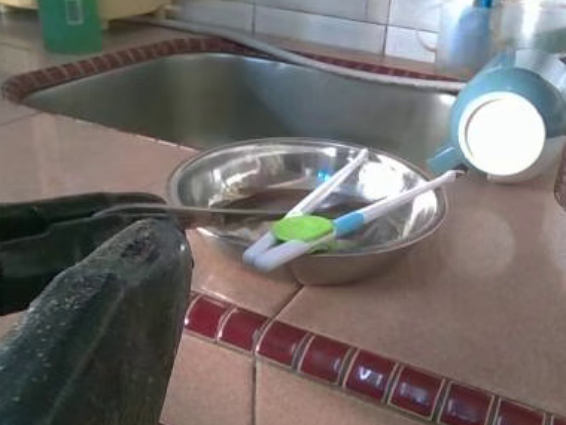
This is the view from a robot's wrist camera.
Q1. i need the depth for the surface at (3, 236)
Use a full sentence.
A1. From the viewpoint of this photo, the surface at (3, 236) is 0.203 m away.

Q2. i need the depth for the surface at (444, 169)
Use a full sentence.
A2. From the viewpoint of this photo, the surface at (444, 169) is 0.429 m away.

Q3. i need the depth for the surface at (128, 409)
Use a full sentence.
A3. From the viewpoint of this photo, the surface at (128, 409) is 0.074 m away.

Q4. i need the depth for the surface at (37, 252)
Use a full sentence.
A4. From the viewpoint of this photo, the surface at (37, 252) is 0.195 m away.

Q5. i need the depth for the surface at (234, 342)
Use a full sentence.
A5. From the viewpoint of this photo, the surface at (234, 342) is 0.258 m away.

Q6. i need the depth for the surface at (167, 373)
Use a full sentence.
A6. From the viewpoint of this photo, the surface at (167, 373) is 0.092 m away.

